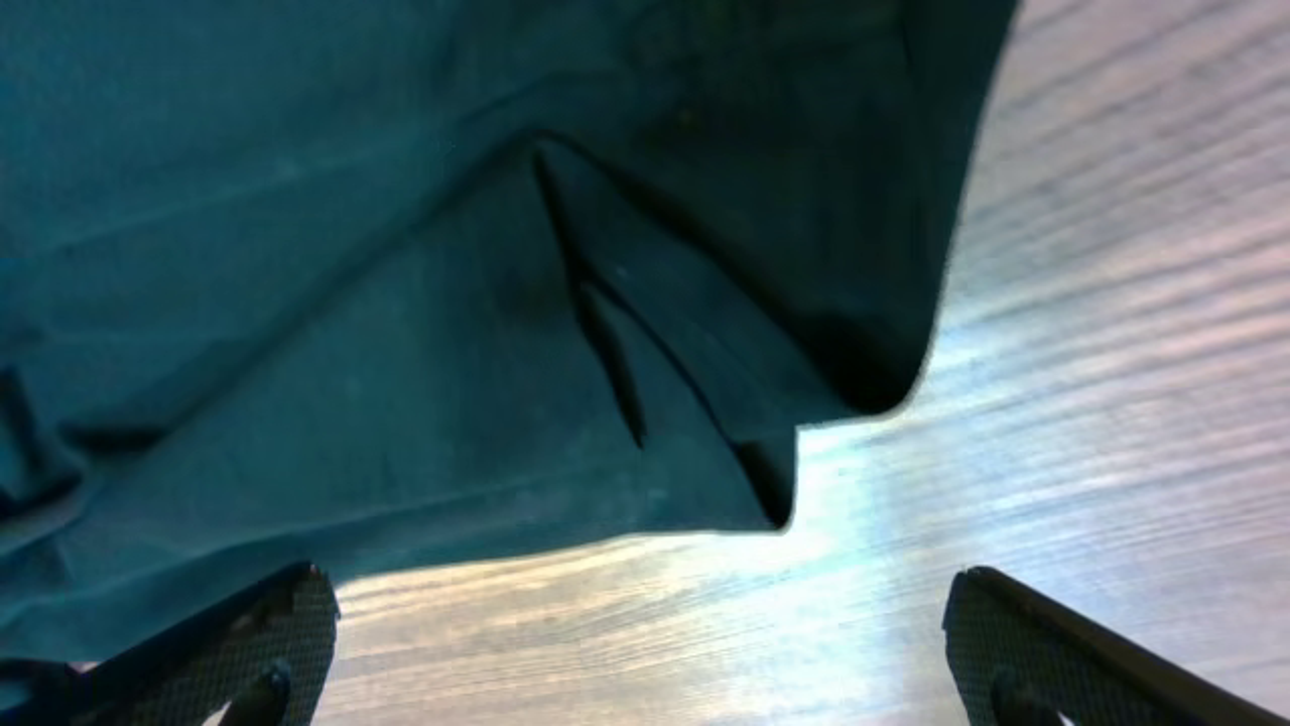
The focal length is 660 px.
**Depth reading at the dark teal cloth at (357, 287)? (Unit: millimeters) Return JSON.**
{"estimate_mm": 165}

